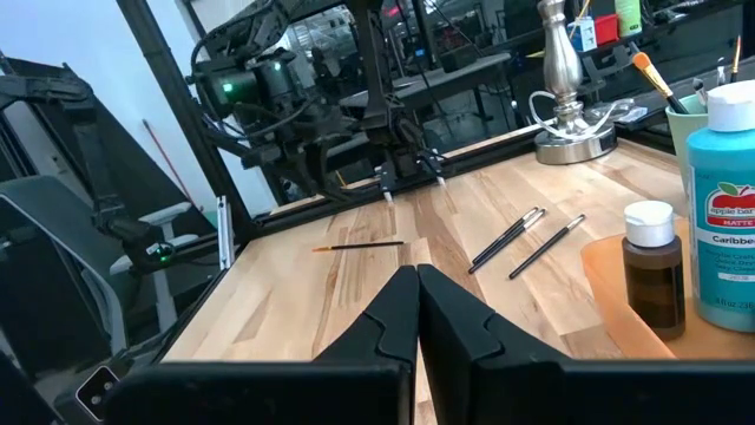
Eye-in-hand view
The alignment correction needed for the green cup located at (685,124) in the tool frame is 27 cm right and 1 cm up.
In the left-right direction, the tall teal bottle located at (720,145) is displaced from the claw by 18 cm right.
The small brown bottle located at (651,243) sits 21 cm from the gripper's fingertips.
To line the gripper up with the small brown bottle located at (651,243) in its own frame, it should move 16 cm right and 5 cm down.
